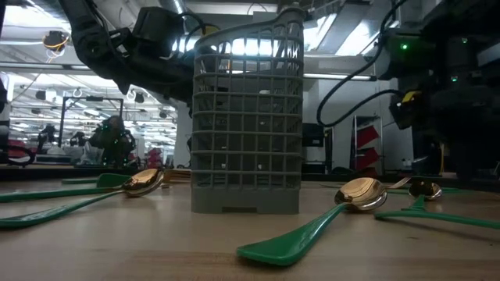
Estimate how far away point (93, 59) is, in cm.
38.1
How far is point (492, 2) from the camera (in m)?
0.360
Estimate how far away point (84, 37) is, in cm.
38.4
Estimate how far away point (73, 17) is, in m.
0.396
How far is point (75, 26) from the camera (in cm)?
39.4
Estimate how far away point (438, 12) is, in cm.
38.0
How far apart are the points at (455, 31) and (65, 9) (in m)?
0.597
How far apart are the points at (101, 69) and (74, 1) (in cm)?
11.8
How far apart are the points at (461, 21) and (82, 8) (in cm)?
56.8
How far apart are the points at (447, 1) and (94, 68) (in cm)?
53.1
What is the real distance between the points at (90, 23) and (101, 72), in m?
0.075
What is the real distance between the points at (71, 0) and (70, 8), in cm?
1.3
